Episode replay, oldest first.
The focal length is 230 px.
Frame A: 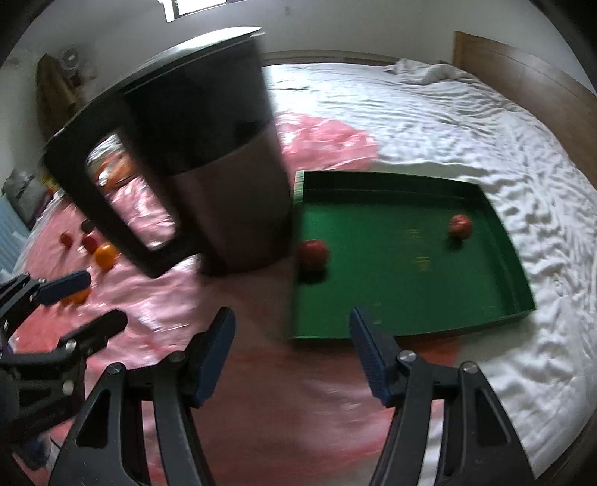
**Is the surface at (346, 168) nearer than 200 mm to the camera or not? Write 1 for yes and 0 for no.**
0

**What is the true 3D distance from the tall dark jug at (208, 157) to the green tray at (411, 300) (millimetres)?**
222

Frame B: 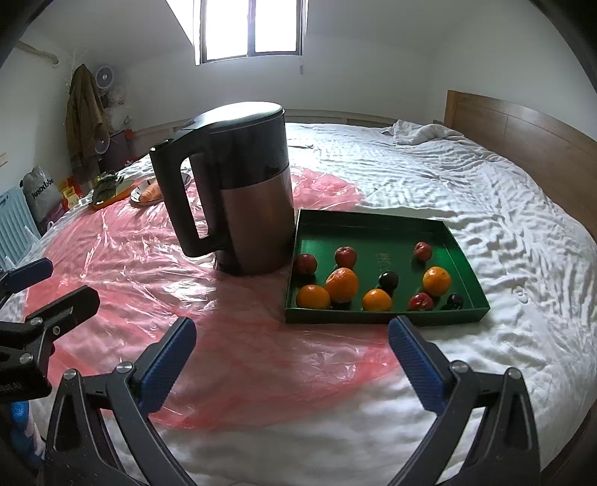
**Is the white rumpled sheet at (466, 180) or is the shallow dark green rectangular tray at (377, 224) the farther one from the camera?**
white rumpled sheet

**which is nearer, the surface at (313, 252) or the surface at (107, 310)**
surface at (107, 310)

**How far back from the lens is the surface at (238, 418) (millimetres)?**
156

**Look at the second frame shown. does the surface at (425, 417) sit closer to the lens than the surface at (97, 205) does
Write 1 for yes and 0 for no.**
1

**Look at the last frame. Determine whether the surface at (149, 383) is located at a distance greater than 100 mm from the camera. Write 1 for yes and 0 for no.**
0

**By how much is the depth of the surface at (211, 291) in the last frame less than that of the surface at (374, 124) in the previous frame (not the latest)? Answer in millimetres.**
140

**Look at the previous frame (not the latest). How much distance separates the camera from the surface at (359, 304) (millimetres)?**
212

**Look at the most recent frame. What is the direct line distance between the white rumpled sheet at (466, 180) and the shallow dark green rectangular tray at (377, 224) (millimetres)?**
596

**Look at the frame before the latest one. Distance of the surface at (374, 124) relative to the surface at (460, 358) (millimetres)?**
477

